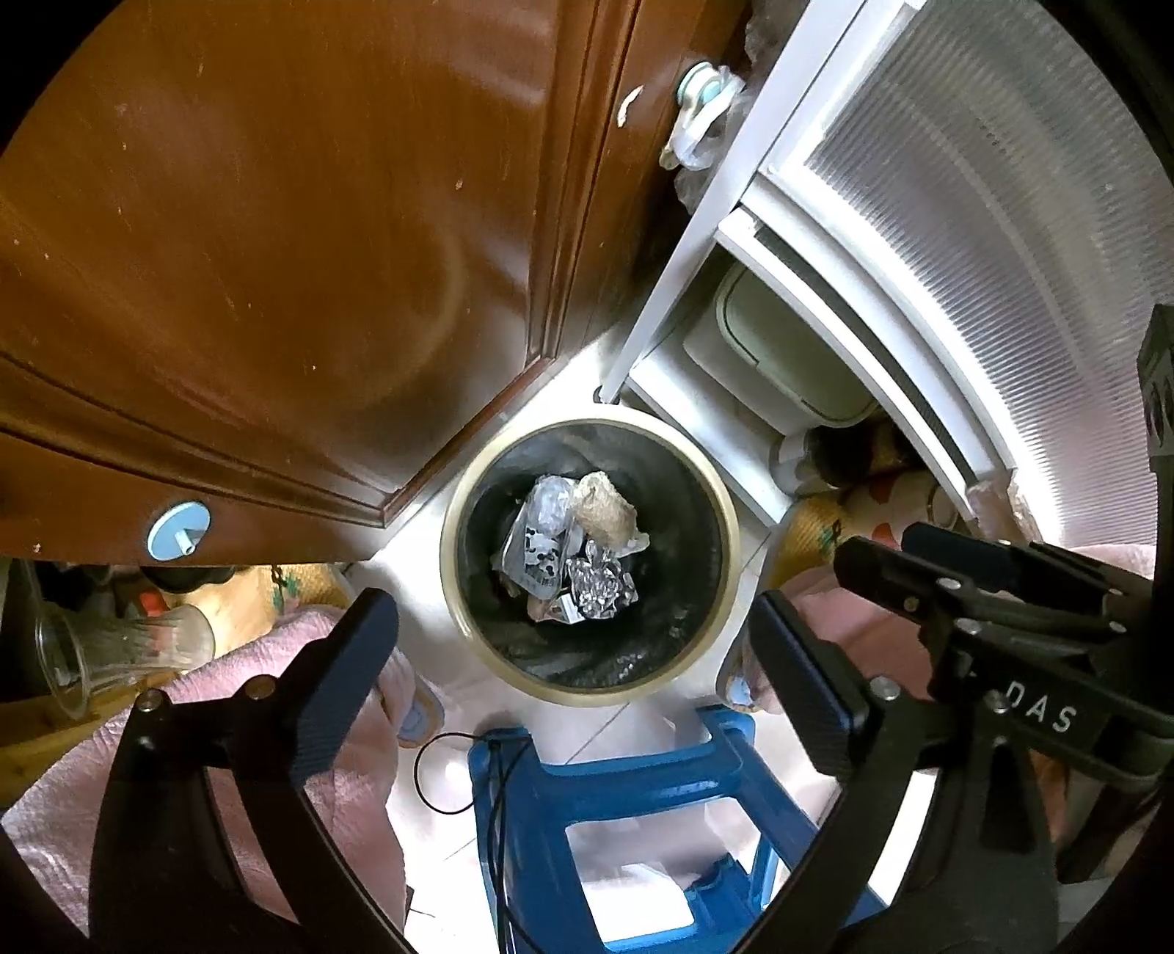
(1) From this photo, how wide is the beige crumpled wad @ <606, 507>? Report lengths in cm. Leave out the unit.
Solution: 6.0
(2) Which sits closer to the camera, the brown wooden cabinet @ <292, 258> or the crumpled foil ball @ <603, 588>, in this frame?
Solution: brown wooden cabinet
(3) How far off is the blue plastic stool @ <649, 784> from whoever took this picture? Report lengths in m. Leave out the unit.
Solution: 0.392
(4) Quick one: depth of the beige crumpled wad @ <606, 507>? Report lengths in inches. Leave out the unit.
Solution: 19.8
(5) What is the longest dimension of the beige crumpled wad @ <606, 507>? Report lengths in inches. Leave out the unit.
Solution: 4.1
